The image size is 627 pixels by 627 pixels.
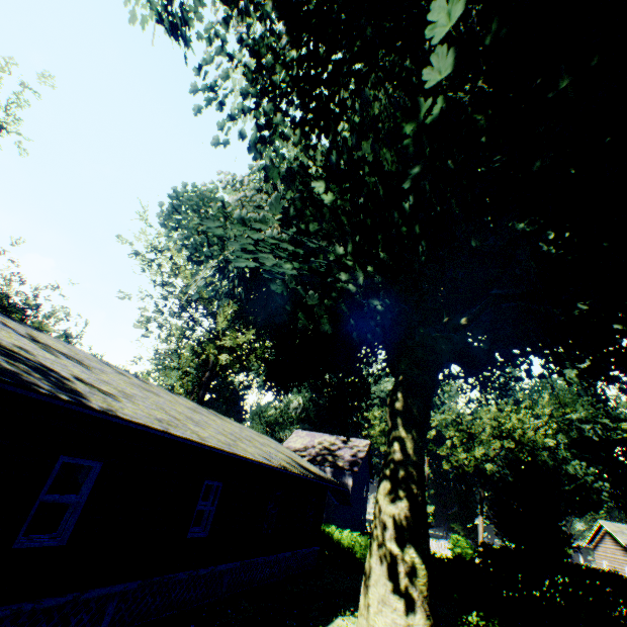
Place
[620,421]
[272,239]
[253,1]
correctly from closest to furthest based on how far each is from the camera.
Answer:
[253,1] → [272,239] → [620,421]

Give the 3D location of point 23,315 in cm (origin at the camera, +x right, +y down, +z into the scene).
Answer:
(-3588, 19, 4023)

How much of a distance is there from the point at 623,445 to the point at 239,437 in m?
85.2

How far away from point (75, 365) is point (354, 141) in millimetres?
8917

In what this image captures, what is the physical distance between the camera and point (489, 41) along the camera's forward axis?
14.5 feet

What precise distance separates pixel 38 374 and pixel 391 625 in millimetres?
10151

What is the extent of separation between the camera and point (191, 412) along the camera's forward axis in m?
13.1

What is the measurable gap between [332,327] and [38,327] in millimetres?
44912

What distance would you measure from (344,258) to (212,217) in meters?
6.23

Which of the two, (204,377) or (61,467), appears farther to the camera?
(204,377)

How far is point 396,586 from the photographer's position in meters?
8.88

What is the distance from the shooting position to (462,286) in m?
6.87

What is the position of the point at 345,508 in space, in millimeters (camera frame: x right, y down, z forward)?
(3538, 21511, 35937)

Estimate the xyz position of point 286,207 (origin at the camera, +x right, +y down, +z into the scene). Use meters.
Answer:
(-0.57, -2.24, 6.85)

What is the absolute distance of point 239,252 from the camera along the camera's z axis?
8.38 m

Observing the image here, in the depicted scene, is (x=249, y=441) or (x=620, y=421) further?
(x=620, y=421)

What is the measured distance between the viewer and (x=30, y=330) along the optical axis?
9912 mm

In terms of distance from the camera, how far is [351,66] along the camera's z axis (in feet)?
24.8

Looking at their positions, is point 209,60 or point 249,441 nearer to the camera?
point 209,60

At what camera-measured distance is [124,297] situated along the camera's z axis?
2846cm

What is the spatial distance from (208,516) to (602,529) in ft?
128

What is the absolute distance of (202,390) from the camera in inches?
1129

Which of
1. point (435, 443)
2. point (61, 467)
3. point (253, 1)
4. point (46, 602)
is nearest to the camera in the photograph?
point (46, 602)
